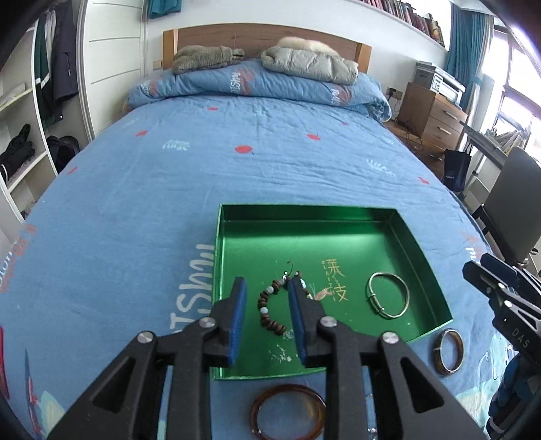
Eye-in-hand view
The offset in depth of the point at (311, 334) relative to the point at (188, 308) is -5.3 inches.
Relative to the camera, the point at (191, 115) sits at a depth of 25.9 inches.
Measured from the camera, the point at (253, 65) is 34.9 inches away.
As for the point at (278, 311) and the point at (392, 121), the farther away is the point at (392, 121).
